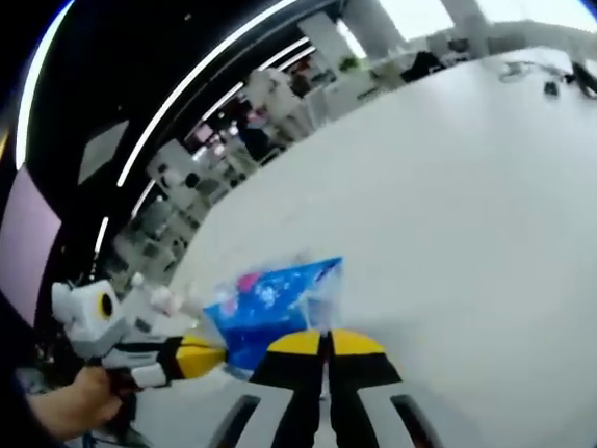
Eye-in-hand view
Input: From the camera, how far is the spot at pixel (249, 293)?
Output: 0.19 m
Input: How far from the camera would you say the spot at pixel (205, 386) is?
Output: 0.27 m
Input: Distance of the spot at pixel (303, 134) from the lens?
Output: 2.63 m
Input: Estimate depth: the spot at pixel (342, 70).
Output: 2.86 m
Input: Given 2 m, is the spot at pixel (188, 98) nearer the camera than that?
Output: No
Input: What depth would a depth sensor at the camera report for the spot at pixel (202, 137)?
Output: 3.21 m
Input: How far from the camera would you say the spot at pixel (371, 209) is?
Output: 0.33 m
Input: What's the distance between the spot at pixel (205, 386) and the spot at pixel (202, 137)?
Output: 3.69 m
